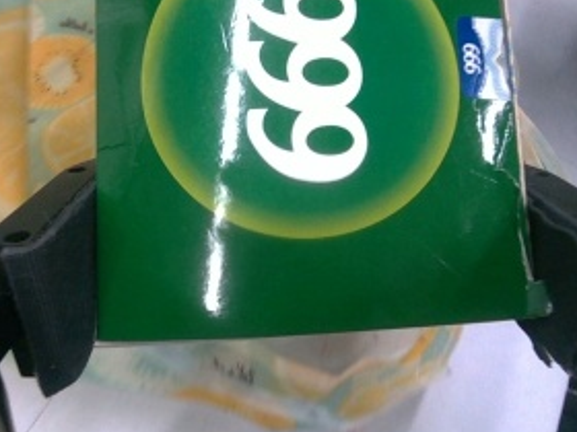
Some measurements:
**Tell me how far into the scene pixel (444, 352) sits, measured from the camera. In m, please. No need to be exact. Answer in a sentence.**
The camera is separated from pixel (444, 352) by 0.21 metres.

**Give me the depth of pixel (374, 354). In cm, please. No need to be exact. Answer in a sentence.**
The camera sees pixel (374, 354) at a depth of 20 centimetres.

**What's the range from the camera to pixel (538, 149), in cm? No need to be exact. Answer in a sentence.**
The z-distance from the camera to pixel (538, 149) is 24 centimetres.

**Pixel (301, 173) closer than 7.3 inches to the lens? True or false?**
true

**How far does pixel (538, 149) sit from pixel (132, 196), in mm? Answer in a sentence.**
From pixel (132, 196) to pixel (538, 149) it is 225 millimetres.

